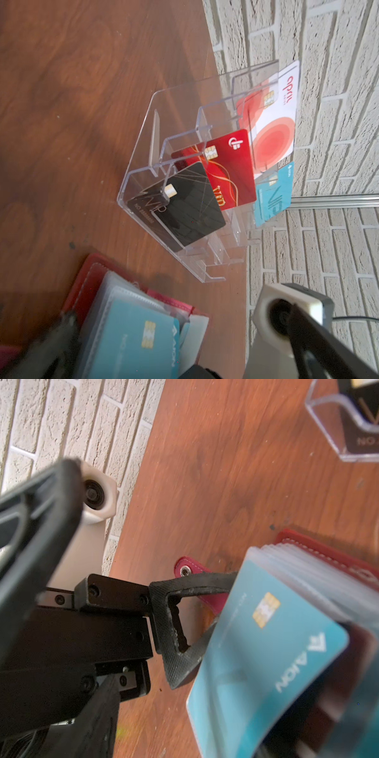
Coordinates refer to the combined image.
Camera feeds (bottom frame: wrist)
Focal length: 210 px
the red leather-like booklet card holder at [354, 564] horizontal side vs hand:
Right.
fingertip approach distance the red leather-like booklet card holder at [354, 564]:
0.8 centimeters.
